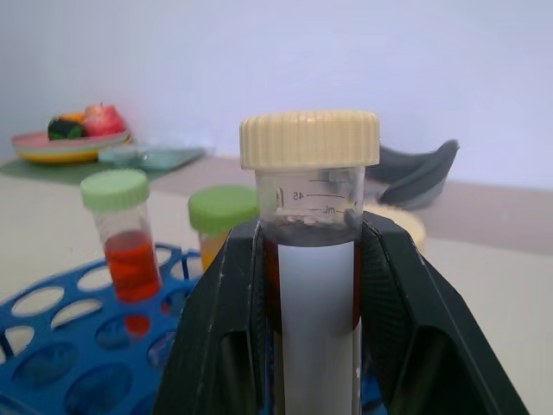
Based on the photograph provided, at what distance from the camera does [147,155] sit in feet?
1.932

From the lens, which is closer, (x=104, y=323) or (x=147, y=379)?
(x=147, y=379)

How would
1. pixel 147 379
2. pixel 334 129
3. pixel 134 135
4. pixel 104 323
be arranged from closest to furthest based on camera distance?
pixel 334 129 < pixel 147 379 < pixel 104 323 < pixel 134 135

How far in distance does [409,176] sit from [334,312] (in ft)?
1.209

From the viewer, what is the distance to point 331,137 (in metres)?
0.067

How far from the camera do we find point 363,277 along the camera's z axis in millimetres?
80

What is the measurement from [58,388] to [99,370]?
1.7 cm

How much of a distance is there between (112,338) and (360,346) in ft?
0.483

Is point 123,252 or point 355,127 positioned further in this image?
point 123,252

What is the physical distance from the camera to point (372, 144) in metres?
0.071

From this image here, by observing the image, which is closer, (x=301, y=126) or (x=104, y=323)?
(x=301, y=126)

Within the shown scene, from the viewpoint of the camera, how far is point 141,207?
18.1 cm

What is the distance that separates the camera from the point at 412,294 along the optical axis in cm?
6.0

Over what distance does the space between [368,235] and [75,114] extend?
82.0cm

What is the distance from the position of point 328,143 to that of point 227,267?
1.23 inches

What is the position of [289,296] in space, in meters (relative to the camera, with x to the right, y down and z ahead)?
(0.004, 0.020, 0.076)

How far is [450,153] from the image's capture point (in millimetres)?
407

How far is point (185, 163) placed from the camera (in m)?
0.636

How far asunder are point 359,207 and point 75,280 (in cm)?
21.3

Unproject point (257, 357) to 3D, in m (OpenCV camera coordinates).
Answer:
(-0.002, 0.027, 0.060)

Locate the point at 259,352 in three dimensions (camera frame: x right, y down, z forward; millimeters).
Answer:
(-2, 26, 61)

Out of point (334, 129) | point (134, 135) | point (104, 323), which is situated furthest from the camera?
point (134, 135)

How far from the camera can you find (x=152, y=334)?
7.01 inches
